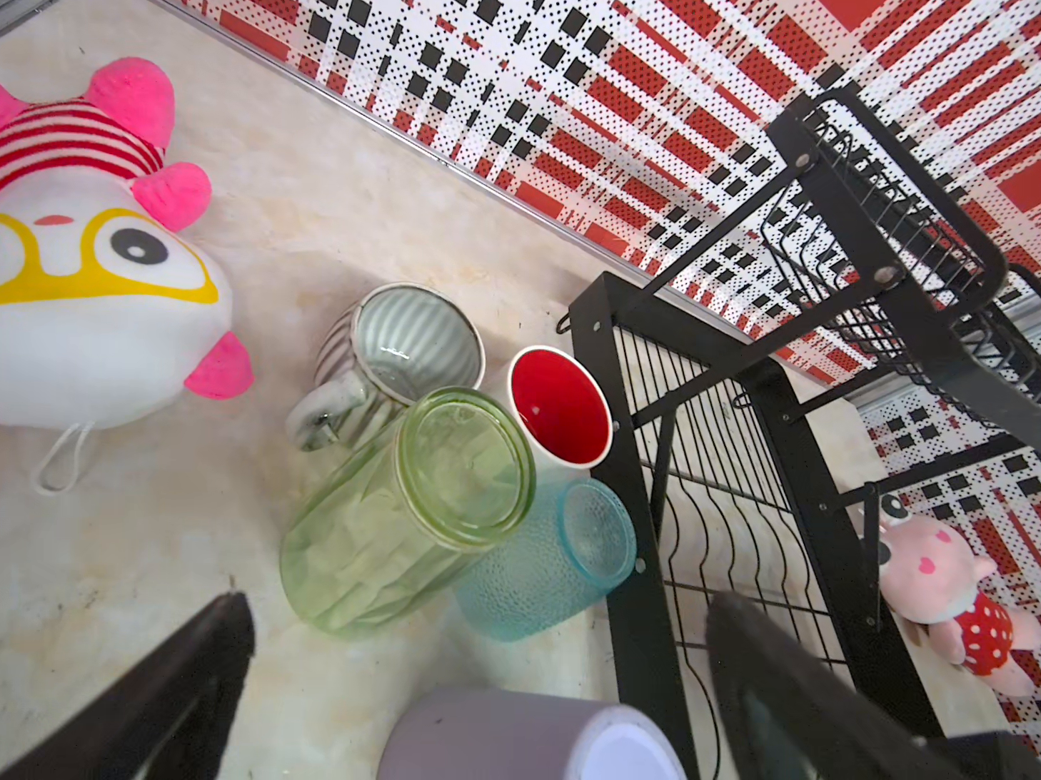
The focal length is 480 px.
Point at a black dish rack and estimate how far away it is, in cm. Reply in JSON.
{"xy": [898, 275], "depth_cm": 24.0}
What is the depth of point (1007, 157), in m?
0.545
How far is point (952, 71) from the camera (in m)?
0.486
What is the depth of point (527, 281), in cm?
50.2
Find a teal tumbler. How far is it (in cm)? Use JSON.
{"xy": [565, 558], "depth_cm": 24.6}
